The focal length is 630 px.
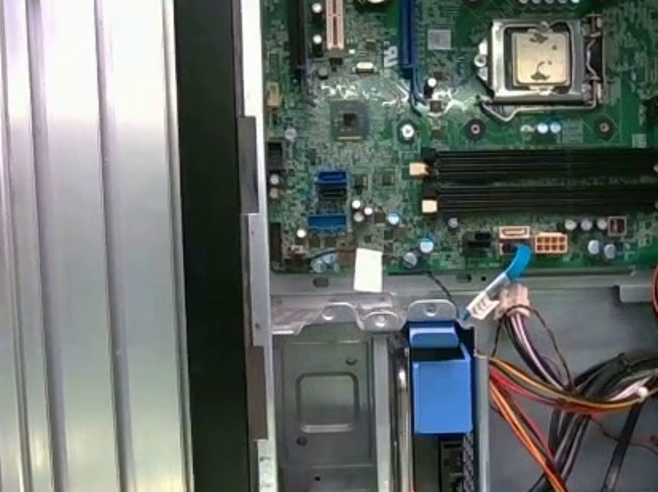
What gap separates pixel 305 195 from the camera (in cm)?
36.3

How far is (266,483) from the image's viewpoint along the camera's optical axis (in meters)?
0.21

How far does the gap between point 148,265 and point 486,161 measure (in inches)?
8.14

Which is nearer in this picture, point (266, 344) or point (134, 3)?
point (266, 344)

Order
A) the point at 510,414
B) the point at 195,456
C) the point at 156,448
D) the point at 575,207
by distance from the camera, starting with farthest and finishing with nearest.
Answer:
the point at 156,448 → the point at 575,207 → the point at 510,414 → the point at 195,456

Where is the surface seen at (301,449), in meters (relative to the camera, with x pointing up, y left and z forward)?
(-0.122, 0.016, 0.371)

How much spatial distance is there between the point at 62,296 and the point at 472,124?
0.856 ft

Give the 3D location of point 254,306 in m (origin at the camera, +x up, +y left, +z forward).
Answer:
(-0.020, 0.025, 0.212)

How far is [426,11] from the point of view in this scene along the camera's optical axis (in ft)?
1.20

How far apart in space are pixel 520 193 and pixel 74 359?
0.918ft

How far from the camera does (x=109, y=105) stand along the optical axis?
39.1 centimetres

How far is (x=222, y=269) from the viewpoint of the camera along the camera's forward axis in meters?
0.21

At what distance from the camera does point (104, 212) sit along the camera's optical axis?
0.39 m

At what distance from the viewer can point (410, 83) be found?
0.36m

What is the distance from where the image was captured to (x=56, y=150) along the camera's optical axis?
392 millimetres

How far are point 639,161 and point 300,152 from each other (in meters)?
0.19

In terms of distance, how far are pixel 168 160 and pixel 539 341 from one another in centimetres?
24.5

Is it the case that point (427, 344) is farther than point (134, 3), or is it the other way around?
point (134, 3)

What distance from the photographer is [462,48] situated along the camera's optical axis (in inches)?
14.28

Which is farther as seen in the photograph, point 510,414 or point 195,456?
point 510,414

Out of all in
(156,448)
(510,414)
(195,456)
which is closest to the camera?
(195,456)

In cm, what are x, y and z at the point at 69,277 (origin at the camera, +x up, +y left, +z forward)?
(-2.0, 15.4, 38.8)

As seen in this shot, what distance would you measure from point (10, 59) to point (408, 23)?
234 mm
